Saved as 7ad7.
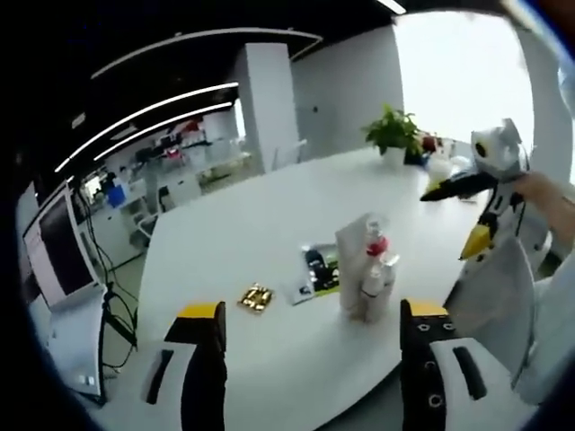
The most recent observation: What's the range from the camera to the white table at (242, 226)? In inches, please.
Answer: 25 inches
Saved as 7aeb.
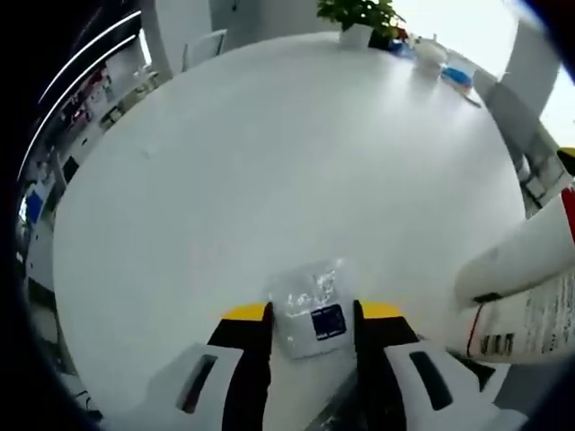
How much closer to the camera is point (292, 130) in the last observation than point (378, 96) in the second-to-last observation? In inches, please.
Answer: 72 inches
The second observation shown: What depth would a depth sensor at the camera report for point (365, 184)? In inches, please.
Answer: 7 inches
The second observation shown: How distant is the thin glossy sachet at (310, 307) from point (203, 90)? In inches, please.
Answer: 18 inches
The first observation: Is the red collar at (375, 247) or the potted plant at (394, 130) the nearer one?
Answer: the red collar
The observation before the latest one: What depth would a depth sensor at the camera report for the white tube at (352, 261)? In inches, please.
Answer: 9 inches
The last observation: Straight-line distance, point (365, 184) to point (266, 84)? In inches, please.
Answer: 11 inches
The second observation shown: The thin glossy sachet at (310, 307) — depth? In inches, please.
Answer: 4 inches
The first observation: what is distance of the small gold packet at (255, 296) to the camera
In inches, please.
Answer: 14 inches
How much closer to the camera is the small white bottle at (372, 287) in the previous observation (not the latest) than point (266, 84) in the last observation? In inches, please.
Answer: 2 inches
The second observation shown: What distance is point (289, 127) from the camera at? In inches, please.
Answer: 8 inches
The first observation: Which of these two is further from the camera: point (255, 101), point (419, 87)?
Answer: point (255, 101)
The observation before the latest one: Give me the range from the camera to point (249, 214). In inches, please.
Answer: 28 inches
